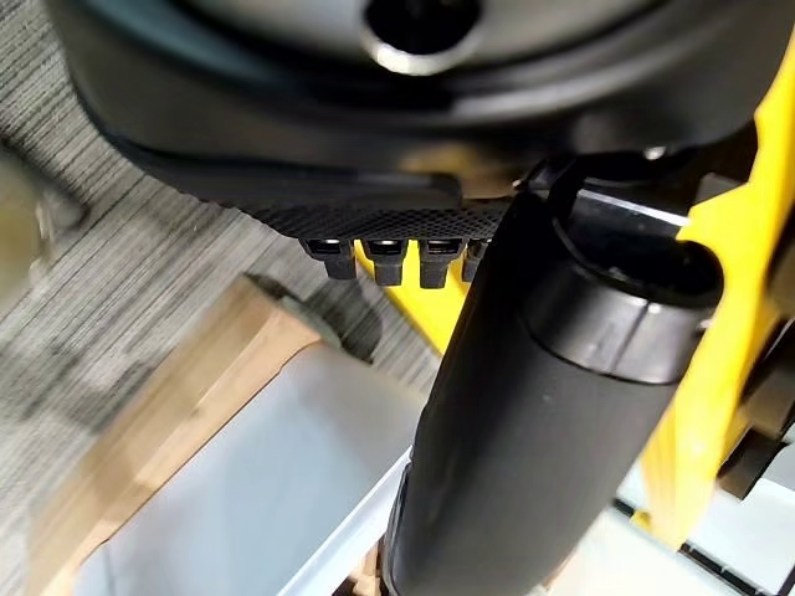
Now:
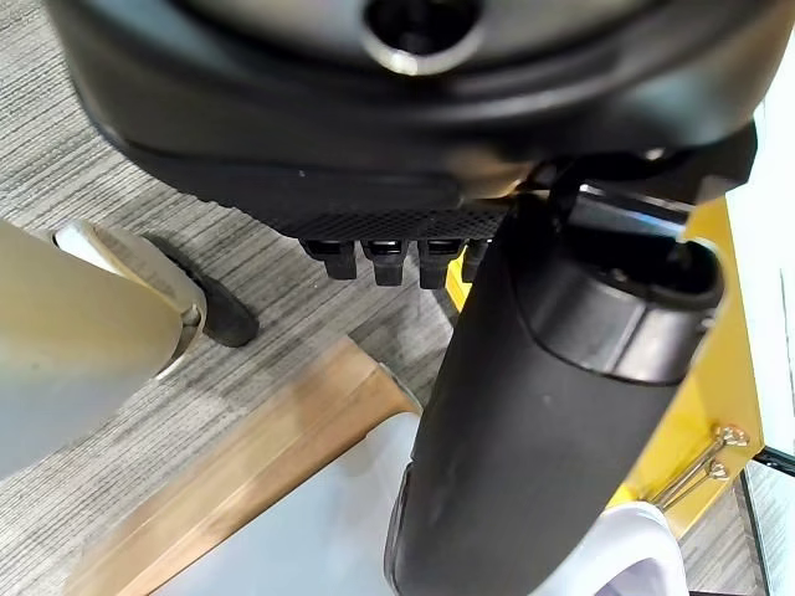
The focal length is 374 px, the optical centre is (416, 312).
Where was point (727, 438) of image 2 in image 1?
hidden
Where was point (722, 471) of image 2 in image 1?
hidden
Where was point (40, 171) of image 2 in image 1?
out of view
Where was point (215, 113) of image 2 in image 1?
on the gripper
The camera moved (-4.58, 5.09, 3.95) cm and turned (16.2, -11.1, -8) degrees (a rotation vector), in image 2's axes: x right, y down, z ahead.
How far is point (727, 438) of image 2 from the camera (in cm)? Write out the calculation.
Match in image 1: hidden, so can't triangulate
Depth by eye ≈ 76.0 cm
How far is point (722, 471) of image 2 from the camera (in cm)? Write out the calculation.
Match in image 1: hidden, so can't triangulate
Depth by eye ≈ 74.7 cm
